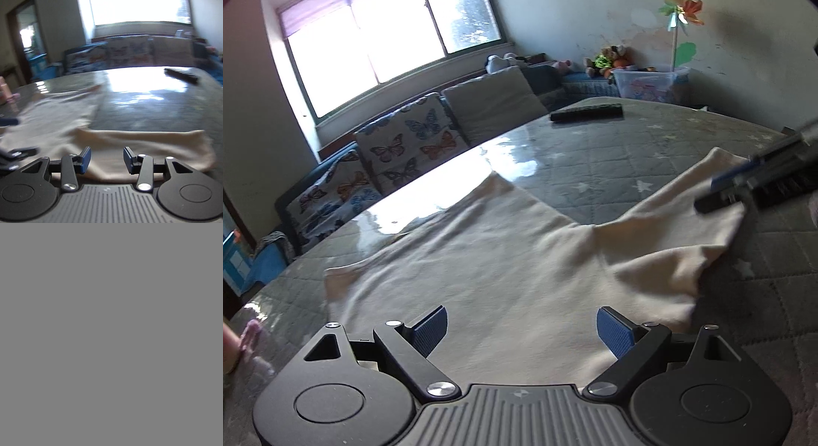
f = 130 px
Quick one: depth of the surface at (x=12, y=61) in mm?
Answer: 1985
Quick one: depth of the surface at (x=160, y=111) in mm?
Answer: 275
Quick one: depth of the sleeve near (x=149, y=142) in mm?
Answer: 206
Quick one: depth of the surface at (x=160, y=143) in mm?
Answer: 202
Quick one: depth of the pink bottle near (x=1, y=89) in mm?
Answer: 466
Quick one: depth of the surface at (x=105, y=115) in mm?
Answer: 288
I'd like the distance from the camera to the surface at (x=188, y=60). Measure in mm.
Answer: 1406
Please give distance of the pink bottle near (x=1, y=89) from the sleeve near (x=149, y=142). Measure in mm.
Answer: 703
